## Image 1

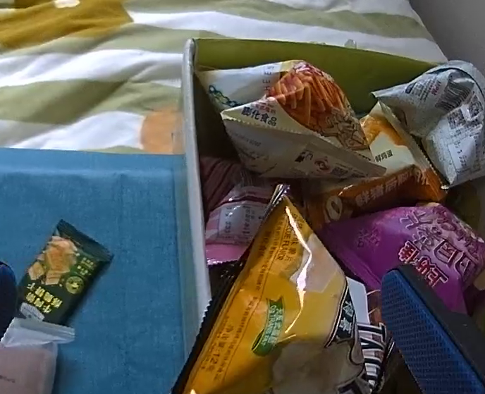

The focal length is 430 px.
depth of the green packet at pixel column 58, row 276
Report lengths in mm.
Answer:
303
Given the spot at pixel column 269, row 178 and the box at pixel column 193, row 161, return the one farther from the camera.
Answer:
spot at pixel column 269, row 178
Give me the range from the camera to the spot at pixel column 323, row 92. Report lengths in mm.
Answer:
259
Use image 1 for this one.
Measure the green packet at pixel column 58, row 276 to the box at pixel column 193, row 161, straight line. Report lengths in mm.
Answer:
151
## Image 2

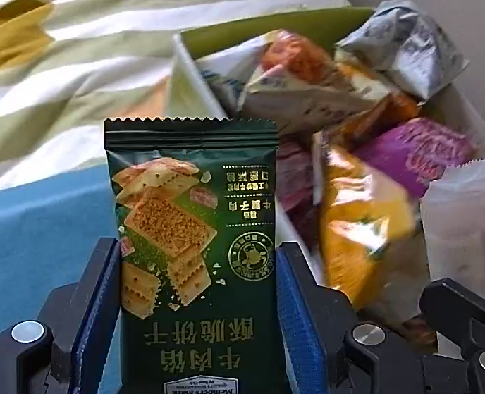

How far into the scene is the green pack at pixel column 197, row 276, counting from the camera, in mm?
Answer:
113
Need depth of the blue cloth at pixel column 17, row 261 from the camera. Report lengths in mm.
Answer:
312
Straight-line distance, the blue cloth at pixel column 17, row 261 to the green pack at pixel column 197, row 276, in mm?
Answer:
262
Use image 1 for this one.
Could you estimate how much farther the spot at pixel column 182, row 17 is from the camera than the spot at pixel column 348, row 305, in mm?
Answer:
527
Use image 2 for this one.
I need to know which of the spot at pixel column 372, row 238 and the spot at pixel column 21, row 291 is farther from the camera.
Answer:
spot at pixel column 21, row 291
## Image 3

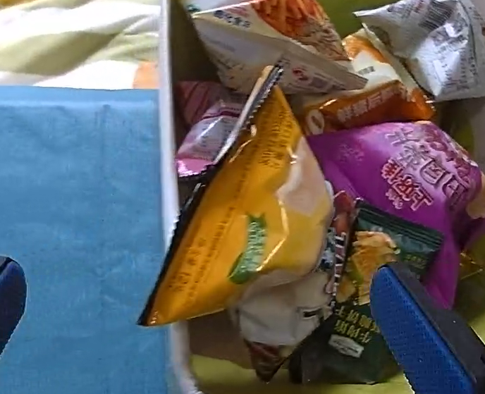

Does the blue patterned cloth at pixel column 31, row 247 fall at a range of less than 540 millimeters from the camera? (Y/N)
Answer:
Y.
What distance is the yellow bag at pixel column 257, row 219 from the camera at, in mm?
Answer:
175
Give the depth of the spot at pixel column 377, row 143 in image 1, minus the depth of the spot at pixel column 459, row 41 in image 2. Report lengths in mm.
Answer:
-543
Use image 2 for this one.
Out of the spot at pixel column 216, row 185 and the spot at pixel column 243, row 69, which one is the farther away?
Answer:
spot at pixel column 243, row 69
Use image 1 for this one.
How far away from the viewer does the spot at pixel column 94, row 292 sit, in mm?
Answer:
312
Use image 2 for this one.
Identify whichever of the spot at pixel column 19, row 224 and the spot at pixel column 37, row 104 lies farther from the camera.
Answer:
spot at pixel column 37, row 104
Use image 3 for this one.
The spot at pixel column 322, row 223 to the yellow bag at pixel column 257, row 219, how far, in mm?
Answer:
29
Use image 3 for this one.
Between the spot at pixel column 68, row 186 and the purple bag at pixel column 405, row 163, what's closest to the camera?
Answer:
purple bag at pixel column 405, row 163
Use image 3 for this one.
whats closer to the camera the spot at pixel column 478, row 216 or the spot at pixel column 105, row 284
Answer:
spot at pixel column 478, row 216
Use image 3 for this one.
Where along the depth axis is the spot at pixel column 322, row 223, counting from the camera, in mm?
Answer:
181
